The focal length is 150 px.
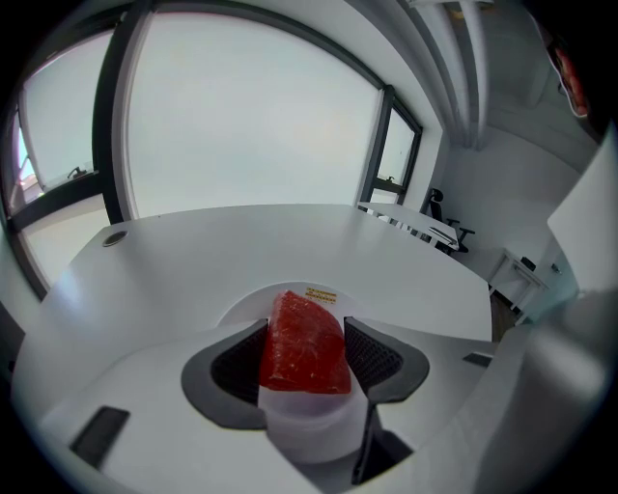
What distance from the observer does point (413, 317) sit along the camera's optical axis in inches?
6.80

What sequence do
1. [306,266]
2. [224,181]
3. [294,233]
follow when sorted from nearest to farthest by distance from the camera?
[306,266] → [294,233] → [224,181]

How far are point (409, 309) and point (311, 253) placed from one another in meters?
0.19

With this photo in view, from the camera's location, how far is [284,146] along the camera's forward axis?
2.276ft

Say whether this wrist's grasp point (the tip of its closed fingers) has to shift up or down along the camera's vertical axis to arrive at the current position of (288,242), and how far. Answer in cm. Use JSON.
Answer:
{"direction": "up", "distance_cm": 6.4}

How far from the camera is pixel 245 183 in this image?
0.69m

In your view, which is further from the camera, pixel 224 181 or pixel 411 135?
pixel 411 135

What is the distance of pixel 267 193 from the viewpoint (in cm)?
78.8

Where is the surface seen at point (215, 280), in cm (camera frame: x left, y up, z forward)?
(13.0, -4.5, 17.9)

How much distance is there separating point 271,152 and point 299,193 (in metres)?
0.31

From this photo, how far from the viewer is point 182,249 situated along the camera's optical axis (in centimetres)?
21.4

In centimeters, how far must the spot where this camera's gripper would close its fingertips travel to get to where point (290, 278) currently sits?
10.7

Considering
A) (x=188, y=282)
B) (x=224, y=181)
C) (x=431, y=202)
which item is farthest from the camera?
(x=431, y=202)

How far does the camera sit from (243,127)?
1.756 ft

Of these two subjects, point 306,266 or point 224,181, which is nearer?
point 306,266

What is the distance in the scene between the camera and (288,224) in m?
0.37

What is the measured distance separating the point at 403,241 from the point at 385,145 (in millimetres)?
1213

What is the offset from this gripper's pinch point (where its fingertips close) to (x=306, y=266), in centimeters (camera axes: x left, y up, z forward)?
(1.3, 2.2, 12.8)

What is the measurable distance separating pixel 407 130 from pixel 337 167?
1088mm

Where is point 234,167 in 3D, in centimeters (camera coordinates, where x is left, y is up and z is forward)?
(36.9, 39.6, 61.3)

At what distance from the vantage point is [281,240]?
0.969 ft

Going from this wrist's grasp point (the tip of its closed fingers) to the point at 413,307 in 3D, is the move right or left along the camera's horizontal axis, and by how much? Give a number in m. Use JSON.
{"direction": "right", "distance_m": 0.155}

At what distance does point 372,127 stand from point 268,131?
88.1 cm

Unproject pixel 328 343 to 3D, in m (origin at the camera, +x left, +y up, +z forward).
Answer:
(-0.012, -0.058, 0.079)

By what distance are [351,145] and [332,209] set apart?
2.482ft

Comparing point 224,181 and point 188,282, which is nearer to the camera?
point 188,282

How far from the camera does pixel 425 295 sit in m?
0.21
